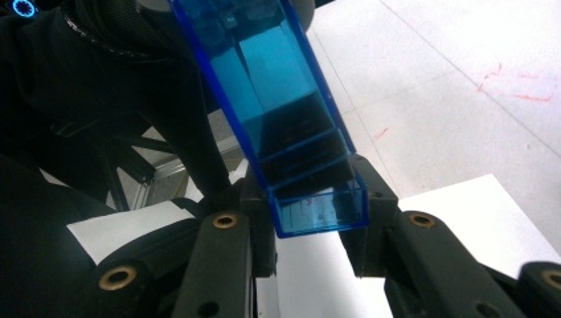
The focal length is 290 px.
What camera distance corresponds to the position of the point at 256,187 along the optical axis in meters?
0.08

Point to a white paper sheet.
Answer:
(463,219)

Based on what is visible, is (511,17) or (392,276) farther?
(511,17)

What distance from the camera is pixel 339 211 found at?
0.07 metres

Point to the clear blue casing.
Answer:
[285, 113]

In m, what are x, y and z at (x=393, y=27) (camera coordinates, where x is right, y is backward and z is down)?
(0.127, -0.319, -0.146)

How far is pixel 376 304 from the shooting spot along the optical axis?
0.507ft

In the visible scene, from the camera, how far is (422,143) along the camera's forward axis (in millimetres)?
208

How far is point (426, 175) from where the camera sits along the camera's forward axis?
191mm

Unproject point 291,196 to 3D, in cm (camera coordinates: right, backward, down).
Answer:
(0.3, -7.0, 0.9)

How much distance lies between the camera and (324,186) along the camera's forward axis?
70mm

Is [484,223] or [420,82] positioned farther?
[420,82]

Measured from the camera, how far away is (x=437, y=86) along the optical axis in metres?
0.24

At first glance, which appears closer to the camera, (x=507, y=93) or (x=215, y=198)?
(x=507, y=93)

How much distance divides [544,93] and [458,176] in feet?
0.29

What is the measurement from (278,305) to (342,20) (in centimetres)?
34.1

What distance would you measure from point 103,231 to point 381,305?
0.803 ft

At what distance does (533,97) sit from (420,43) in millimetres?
118

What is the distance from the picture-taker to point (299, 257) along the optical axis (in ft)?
0.62
